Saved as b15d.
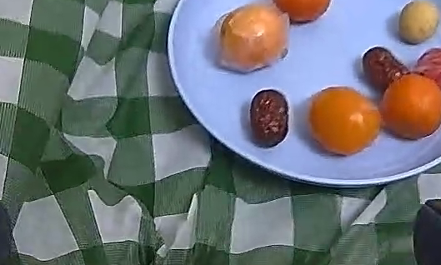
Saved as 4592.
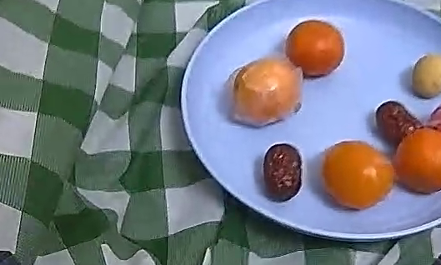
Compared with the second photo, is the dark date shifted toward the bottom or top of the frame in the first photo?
top

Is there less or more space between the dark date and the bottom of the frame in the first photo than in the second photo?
more

